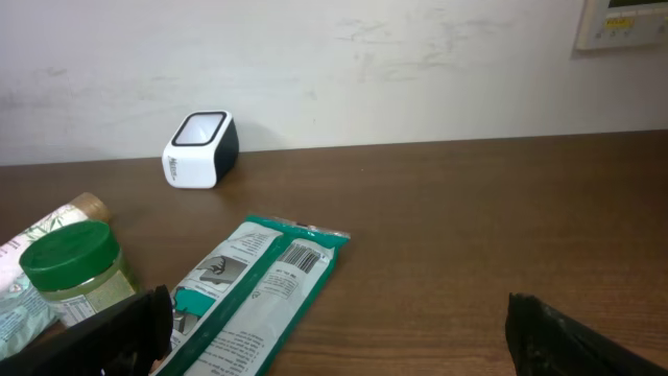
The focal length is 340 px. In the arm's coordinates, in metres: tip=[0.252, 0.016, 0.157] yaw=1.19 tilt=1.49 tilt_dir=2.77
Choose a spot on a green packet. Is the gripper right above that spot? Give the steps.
Green packet: at (244, 296)
Where the gripper would land: below the picture
Offset right in the picture ≈ -0.098 m
Offset up in the picture ≈ 0.156 m
Picture right, in the arm's axes = (cos(yaw), sin(yaw)) = (cos(1.19), sin(1.19)) = (0.372, 0.928)
Picture up, in the arm's axes = (-sin(yaw), cos(yaw)) = (-0.928, 0.372)
Move = offset right · picture right + offset up · picture up = -0.098 · (0.372, 0.928) + 0.156 · (-0.928, 0.372) = (-0.181, -0.033) m
Target = tip + move = (0.252, 0.016) + (-0.181, -0.033) = (0.071, -0.017) m
Distance to move = √((-0.181)² + (-0.033)²) = 0.184 m
Lined up (within 0.02 m)? 0.184 ≥ 0.02, so no
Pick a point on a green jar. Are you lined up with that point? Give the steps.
Green jar: at (73, 262)
Where the gripper would land: below the picture
Offset right in the picture ≈ -0.215 m
Offset up in the picture ≈ 0.135 m
Picture right, in the arm's axes = (cos(yaw), sin(yaw)) = (cos(1.19), sin(1.19)) = (0.372, 0.928)
Picture up, in the arm's axes = (-sin(yaw), cos(yaw)) = (-0.928, 0.372)
Move = offset right · picture right + offset up · picture up = -0.215 · (0.372, 0.928) + 0.135 · (-0.928, 0.372) = (-0.205, -0.149) m
Target = tip + move = (0.252, 0.016) + (-0.205, -0.149) = (0.047, -0.133) m
Distance to move = √((-0.205)² + (-0.149)²) = 0.253 m
Lined up (within 0.02 m)? 0.253 ≥ 0.02, so no
